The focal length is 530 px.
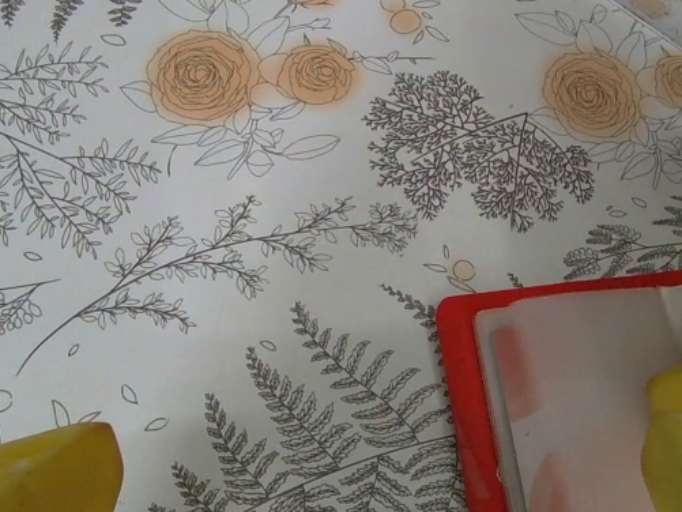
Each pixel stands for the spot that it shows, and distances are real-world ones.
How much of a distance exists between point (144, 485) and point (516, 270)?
0.433 ft

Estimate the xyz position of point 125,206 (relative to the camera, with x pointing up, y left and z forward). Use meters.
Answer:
(0.016, 0.071, 0.178)

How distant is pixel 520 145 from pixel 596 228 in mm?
40

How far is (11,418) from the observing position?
158 millimetres

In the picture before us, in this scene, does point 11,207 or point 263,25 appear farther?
point 263,25

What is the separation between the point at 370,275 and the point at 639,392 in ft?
0.297

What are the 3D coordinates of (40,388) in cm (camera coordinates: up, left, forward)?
(-3.9, 8.8, 16.1)

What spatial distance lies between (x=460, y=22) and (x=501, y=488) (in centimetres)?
16.9

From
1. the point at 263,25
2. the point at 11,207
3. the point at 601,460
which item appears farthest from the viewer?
the point at 263,25

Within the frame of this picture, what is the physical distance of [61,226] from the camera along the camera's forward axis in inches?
6.91

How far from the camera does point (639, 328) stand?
163 millimetres

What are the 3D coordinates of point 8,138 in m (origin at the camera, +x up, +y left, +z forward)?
(0.040, 0.112, 0.184)

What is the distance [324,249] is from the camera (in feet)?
0.579

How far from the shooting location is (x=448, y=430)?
160mm

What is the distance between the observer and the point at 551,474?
0.150 metres

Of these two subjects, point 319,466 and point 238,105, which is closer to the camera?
point 319,466

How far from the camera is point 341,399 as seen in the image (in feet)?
0.533

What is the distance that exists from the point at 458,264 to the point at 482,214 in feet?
0.069

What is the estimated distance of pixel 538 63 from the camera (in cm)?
20.2

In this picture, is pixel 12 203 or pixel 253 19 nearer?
pixel 12 203

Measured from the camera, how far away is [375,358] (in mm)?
166

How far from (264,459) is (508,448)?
71 mm

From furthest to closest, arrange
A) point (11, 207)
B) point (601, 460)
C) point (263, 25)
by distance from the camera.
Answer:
1. point (263, 25)
2. point (11, 207)
3. point (601, 460)
